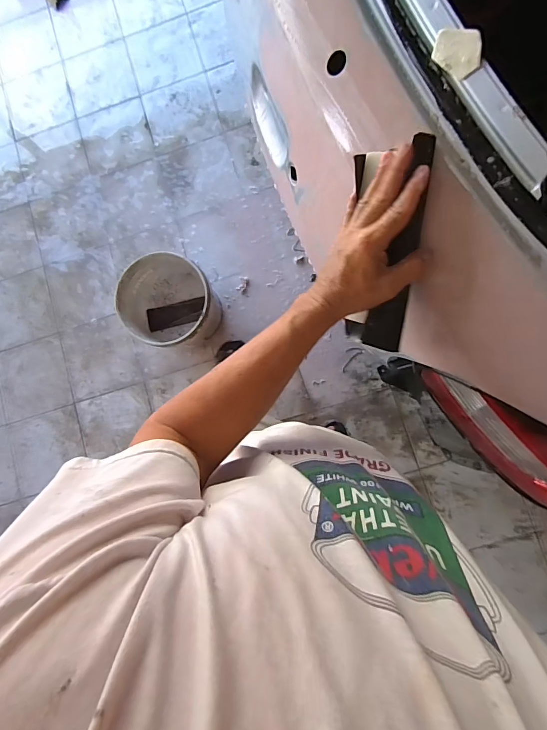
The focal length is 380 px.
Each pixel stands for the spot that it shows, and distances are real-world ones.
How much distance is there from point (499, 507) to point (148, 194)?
1.769m

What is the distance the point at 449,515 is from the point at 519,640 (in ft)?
4.265

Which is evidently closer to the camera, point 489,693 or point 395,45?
point 489,693

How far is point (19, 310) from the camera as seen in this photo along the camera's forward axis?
1.594m

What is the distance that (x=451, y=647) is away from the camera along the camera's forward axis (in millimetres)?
225

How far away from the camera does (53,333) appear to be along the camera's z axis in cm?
155.1

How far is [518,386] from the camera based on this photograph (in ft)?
1.440

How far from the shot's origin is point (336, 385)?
1.454m

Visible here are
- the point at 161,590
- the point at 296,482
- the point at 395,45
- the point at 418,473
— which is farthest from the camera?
the point at 418,473

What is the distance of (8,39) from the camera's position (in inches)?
61.78

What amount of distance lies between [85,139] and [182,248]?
662 mm

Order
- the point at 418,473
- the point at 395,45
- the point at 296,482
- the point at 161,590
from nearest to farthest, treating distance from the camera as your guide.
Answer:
the point at 161,590
the point at 296,482
the point at 395,45
the point at 418,473

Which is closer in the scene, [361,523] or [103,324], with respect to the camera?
[361,523]

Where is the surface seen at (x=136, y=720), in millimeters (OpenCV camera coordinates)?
(-52, 131, 155)

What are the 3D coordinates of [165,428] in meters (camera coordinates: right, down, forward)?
(-0.110, 0.062, 0.390)

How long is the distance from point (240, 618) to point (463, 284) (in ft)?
1.242

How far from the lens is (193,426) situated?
1.305ft

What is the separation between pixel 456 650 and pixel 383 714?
0.224ft

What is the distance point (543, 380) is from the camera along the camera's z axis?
0.421 m

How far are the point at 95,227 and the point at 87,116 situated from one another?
0.507 metres

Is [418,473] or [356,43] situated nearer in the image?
[356,43]

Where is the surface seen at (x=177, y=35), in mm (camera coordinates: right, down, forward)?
(-417, -1417, 1504)

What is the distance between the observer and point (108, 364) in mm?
1516
